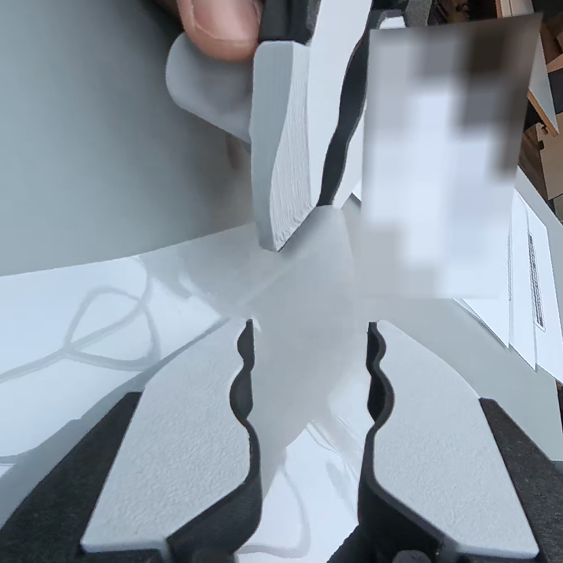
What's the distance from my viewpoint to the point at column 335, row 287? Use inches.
7.9 in
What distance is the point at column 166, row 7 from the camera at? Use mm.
189 mm
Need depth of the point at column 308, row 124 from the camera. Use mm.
116 mm
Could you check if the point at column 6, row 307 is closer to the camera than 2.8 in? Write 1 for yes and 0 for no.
0
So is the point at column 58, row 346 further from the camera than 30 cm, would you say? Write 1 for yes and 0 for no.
0
